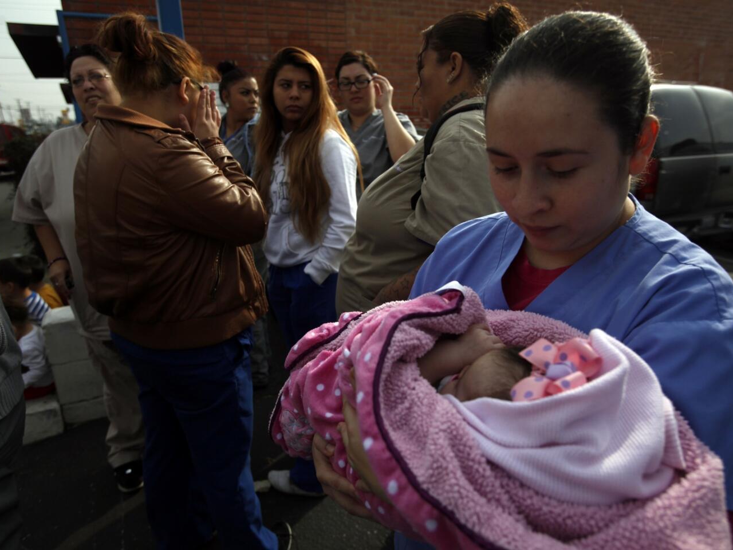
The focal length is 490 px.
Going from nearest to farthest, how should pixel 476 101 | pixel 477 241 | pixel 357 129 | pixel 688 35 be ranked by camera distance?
pixel 477 241
pixel 476 101
pixel 357 129
pixel 688 35

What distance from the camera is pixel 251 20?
7450 mm

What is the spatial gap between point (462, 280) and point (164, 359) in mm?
1322

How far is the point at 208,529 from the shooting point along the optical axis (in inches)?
106

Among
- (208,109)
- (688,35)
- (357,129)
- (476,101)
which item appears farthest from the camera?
(688,35)

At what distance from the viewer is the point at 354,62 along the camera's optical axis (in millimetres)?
4324

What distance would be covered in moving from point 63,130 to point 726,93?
7.65m

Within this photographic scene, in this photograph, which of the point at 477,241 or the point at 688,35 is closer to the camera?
the point at 477,241

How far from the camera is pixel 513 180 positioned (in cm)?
112

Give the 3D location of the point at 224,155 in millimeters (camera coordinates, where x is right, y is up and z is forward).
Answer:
(-618, 521, 2164)

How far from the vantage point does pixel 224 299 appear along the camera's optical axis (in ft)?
6.84

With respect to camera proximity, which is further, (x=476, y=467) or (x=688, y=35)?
(x=688, y=35)

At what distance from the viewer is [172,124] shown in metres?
2.12

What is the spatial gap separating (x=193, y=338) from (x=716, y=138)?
681 centimetres

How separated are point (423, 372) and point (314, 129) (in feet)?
7.08

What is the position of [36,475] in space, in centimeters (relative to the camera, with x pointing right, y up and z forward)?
(-216, -132, 328)

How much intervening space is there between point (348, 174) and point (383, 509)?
7.17 feet

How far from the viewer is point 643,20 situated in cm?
1035

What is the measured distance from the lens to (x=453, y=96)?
204 cm

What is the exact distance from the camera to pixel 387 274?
2041 mm

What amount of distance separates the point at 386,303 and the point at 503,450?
1.84 ft

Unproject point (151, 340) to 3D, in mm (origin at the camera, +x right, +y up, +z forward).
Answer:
(-877, -268, 2031)

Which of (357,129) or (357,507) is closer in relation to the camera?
(357,507)
